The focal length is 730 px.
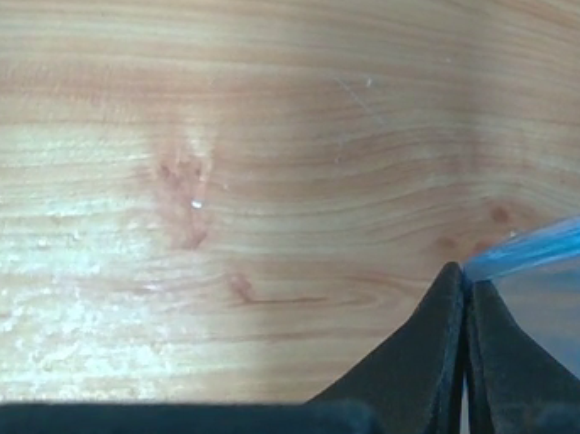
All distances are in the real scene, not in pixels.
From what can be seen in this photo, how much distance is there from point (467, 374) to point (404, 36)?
141 millimetres

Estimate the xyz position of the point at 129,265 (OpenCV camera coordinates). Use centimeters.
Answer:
(-4.1, 1.3, 21.0)

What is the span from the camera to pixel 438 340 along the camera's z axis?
10.4cm

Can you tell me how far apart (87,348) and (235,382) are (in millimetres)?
39

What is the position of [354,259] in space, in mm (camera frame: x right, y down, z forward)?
(19, 12, 214)

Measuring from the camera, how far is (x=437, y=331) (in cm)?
10.7

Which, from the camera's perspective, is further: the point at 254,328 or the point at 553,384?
the point at 254,328

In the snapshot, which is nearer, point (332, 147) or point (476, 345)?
point (476, 345)

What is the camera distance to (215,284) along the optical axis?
0.694 feet

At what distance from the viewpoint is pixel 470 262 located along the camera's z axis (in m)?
0.22

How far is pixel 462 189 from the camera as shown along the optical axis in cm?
21.6

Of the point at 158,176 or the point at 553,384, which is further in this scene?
the point at 158,176

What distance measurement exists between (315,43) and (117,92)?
0.180 feet

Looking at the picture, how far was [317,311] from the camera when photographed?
0.21m

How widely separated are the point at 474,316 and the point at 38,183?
13.4cm

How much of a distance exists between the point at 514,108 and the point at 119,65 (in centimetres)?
11.4

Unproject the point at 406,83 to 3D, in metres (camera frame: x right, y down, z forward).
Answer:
(0.035, -0.040, 0.215)

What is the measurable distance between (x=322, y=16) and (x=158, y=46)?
4.6cm

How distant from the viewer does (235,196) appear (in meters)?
0.21

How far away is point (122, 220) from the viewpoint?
0.21m

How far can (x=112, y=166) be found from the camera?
21.0 cm
